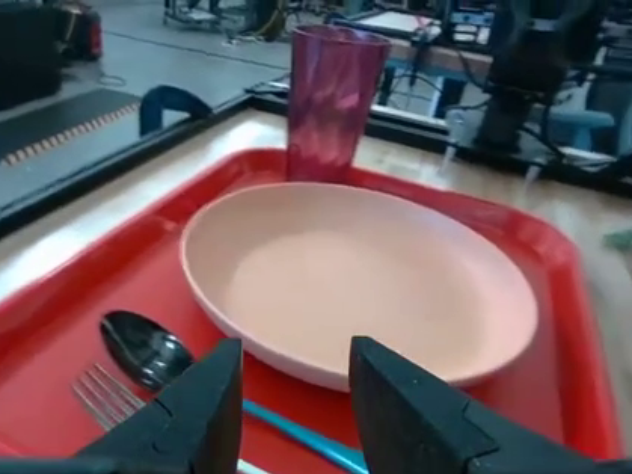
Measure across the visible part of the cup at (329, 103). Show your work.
Physical span ≈ 7.4 cm
Endpoints: (288, 101), (369, 106)
Apparent span = √((369 - 288)² + (106 - 101)²) = 81 px
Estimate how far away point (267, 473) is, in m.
0.244
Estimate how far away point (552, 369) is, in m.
0.331
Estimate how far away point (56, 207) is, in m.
0.437
